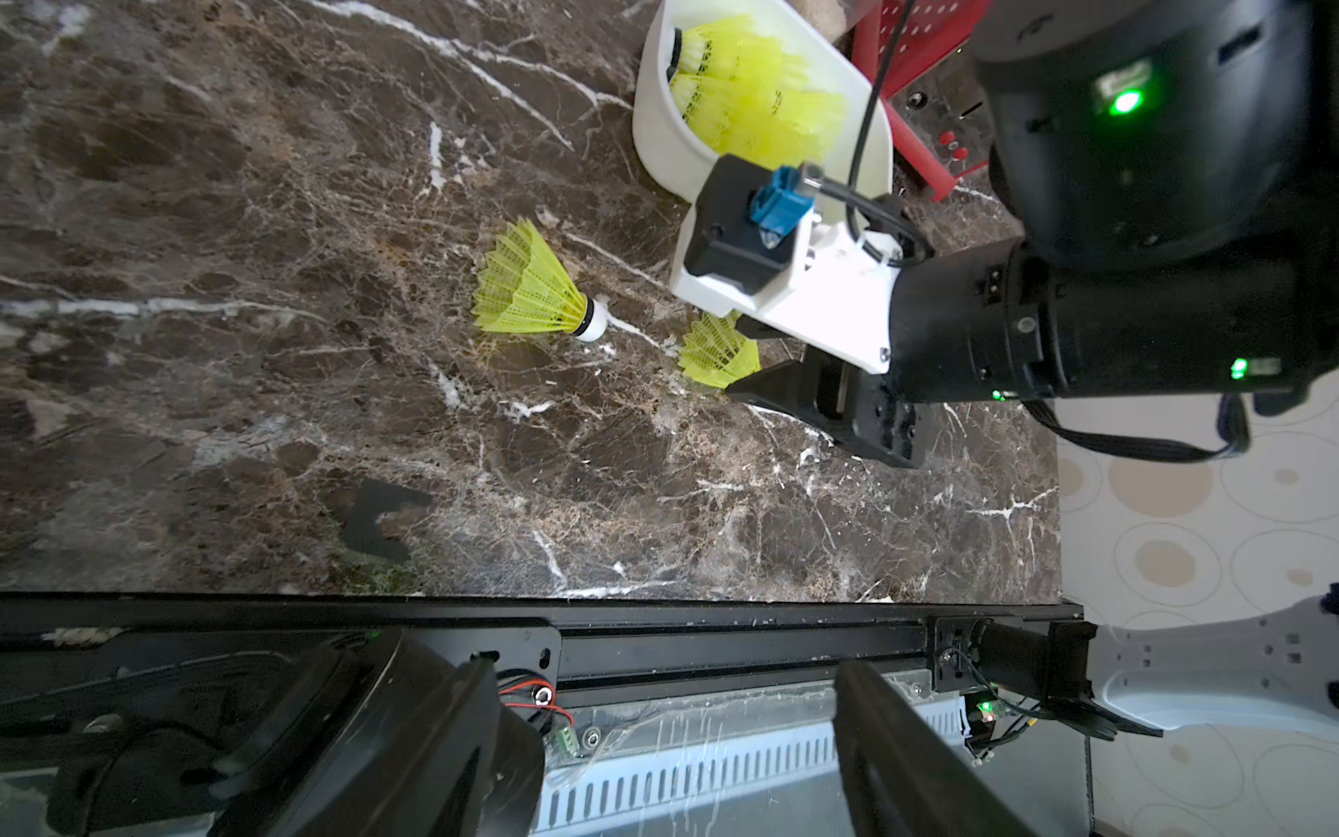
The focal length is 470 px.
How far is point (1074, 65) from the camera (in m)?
0.100
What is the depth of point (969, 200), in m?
0.645
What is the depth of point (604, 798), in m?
0.298
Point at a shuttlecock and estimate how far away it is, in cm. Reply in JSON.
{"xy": [527, 298], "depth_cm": 25.6}
